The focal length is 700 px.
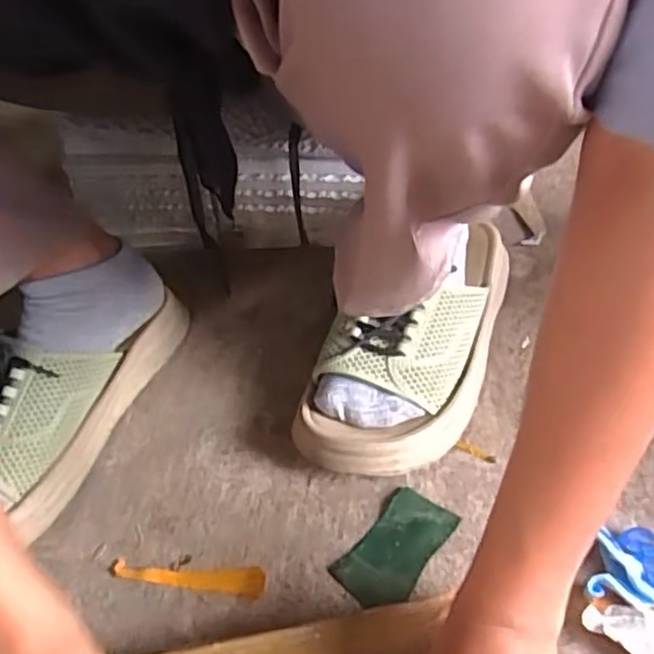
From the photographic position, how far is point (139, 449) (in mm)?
481

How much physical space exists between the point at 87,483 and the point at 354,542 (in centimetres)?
18.2

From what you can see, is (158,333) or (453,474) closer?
(453,474)

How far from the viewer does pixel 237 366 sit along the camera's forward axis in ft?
1.721

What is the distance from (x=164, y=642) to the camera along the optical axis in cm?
39.8

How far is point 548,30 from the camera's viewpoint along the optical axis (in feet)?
0.572

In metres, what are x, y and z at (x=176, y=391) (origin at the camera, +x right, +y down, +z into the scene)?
(-0.111, 0.048, 0.511)

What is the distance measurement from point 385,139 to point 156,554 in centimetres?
32.5

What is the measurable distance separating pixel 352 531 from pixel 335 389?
0.088 meters

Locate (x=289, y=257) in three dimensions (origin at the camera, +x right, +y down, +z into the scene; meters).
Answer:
(-0.032, -0.059, 0.593)

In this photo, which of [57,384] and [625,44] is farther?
[57,384]

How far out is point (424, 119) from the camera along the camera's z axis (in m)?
0.190

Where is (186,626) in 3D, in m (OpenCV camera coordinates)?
(-0.082, 0.174, 0.403)

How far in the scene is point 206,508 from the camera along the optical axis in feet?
1.471

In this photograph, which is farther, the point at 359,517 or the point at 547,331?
the point at 359,517

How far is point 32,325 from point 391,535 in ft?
0.855

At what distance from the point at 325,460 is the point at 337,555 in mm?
57

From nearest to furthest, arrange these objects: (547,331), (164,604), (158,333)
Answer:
(547,331) < (164,604) < (158,333)

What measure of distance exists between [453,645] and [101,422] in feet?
0.926

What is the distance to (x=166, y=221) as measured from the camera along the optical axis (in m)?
0.592

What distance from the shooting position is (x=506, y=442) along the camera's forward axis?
1.530ft

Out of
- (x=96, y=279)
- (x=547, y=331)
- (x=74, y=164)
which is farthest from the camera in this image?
(x=74, y=164)

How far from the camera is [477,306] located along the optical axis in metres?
0.486
